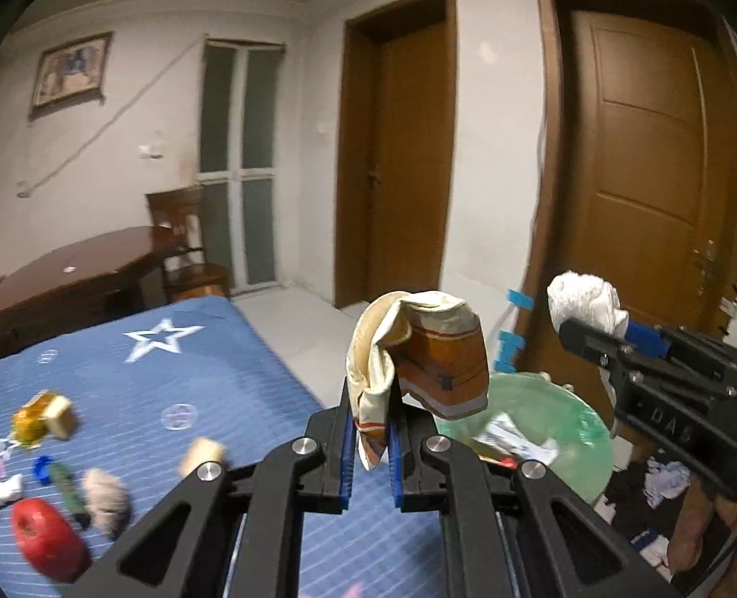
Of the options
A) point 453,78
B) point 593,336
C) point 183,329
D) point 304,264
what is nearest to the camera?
point 593,336

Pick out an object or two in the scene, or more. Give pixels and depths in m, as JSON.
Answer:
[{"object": "crumpled orange-and-cream paper cup", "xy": [420, 368], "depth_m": 0.112}, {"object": "green bin", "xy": [570, 433], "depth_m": 0.328}]

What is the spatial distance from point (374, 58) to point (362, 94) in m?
0.31

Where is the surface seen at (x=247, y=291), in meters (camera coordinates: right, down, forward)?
(-0.971, -0.063, 2.349)

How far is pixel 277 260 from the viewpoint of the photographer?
7.957 ft

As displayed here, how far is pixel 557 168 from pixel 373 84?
4.612 ft

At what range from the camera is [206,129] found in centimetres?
167.7

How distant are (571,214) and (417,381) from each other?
1310 millimetres

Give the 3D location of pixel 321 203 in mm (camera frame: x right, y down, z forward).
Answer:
(-322, -660, 2049)

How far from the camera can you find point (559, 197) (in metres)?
0.99

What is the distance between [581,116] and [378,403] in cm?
142.5

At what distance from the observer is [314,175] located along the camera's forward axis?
2039mm

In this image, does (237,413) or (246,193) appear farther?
(246,193)

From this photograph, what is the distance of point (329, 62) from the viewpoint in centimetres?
164.7

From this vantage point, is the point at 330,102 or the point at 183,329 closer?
the point at 183,329

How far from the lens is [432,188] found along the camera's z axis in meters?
1.62

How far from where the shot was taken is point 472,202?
1219 mm

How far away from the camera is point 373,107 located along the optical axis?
5.809ft
